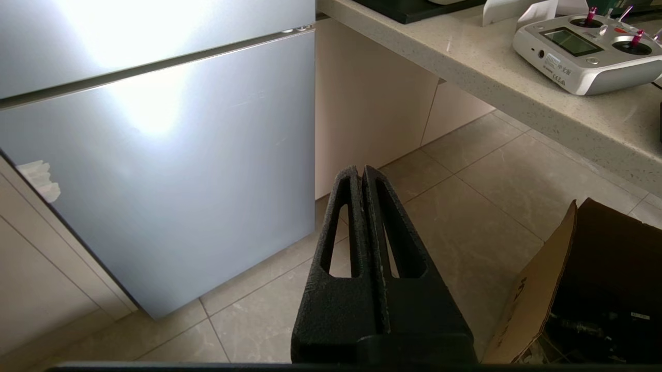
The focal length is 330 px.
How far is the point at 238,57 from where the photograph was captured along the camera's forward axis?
68.7cm

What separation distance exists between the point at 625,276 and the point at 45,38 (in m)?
1.564

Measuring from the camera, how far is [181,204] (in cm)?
82.7

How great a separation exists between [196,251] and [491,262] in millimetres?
1074

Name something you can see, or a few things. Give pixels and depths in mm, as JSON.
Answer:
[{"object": "tiled floor", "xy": [465, 206], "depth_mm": 1492}]

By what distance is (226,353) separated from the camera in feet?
3.397

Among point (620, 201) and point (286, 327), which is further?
point (620, 201)

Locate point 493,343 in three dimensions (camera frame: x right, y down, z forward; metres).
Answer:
(0.515, 0.500, 1.052)

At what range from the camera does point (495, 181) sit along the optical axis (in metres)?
1.615

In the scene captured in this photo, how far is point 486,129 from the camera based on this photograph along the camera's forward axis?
1.905 m

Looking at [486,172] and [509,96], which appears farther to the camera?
[486,172]

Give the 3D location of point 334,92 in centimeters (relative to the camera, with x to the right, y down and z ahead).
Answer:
(0.8, -29.5, 104.0)

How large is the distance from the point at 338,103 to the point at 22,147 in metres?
0.780

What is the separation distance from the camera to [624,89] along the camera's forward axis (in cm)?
48.9

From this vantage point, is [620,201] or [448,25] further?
[620,201]

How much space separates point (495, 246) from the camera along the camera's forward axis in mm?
1349

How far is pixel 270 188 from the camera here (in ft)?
3.263

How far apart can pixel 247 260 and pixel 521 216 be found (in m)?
1.179
